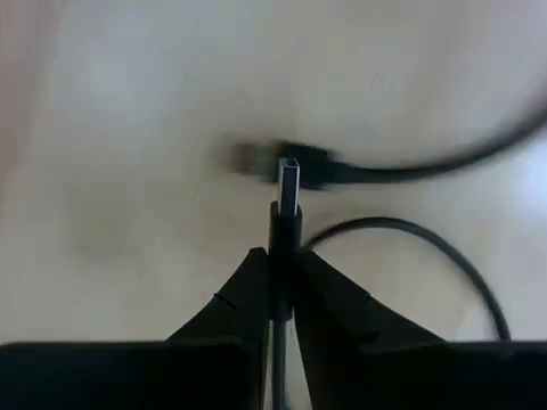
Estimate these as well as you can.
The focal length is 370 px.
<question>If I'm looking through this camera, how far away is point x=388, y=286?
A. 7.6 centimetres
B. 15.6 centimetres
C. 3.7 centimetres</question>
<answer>B</answer>
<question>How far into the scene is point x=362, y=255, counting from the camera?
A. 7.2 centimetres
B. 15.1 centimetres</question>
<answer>B</answer>
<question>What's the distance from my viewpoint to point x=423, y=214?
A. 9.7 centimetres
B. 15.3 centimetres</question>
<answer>B</answer>
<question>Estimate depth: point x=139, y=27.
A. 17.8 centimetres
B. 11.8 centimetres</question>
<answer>B</answer>
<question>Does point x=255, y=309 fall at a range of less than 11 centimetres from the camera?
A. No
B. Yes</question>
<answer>B</answer>
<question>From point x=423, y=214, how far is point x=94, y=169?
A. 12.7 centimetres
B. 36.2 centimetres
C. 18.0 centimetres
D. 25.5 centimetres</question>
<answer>A</answer>
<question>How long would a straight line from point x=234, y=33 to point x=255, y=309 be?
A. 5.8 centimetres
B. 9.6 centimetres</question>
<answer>B</answer>
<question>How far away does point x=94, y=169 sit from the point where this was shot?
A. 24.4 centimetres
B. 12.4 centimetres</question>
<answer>B</answer>
